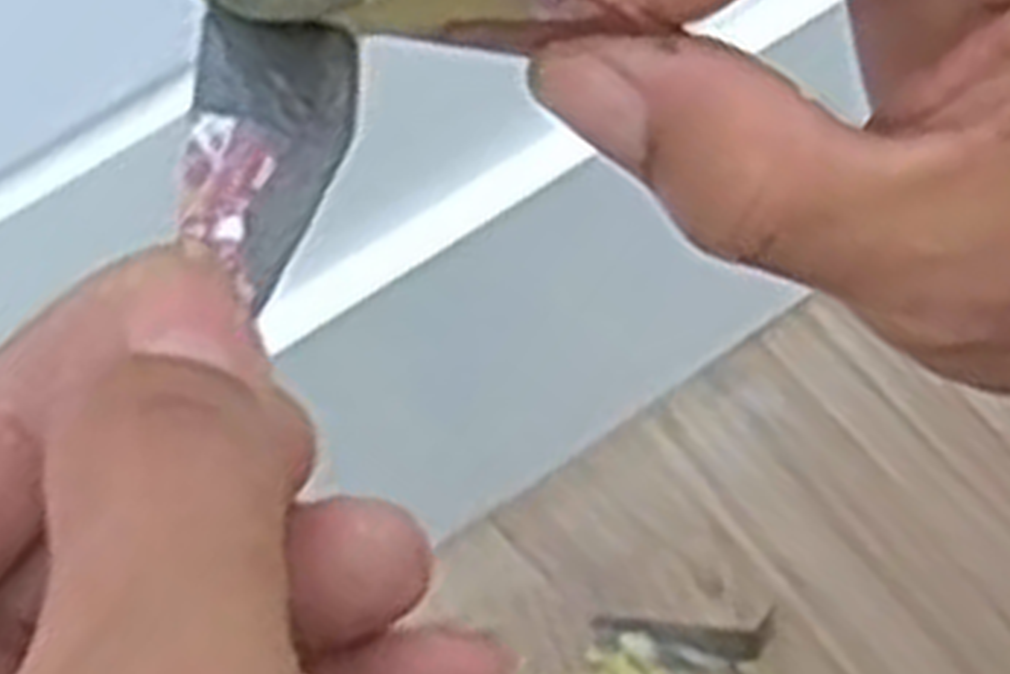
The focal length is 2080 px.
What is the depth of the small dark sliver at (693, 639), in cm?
69.3
